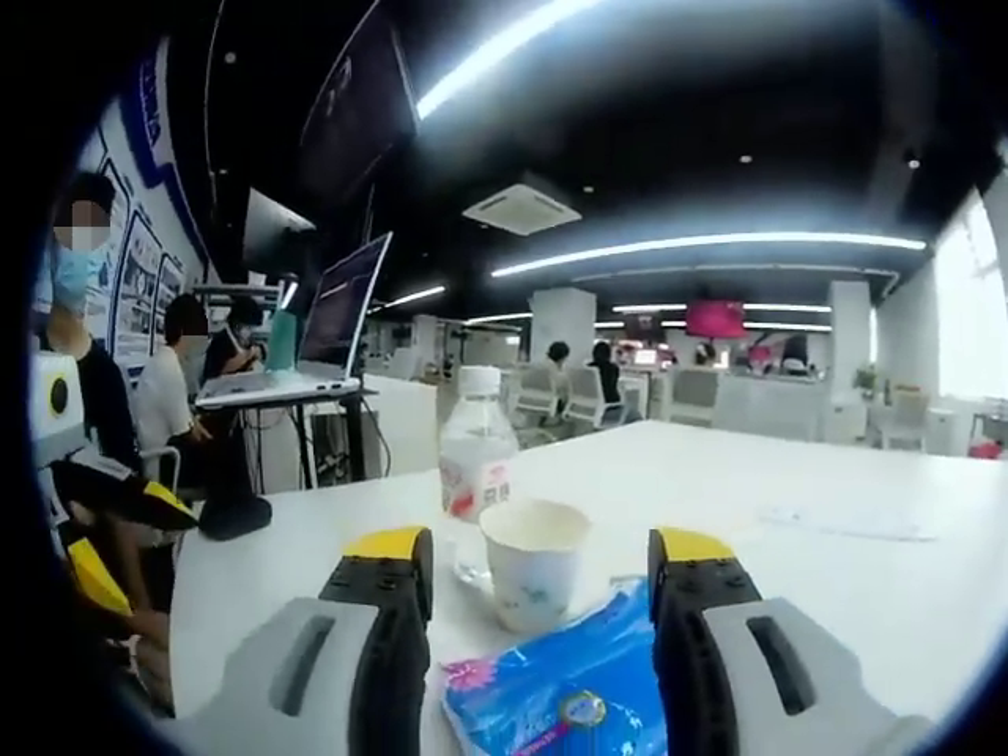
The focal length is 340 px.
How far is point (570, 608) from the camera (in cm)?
21.8
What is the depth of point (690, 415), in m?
2.272
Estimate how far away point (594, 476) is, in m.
0.540
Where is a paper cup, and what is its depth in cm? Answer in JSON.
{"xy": [534, 564], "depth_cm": 17.2}
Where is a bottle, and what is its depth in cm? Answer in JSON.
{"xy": [476, 473], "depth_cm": 23.2}
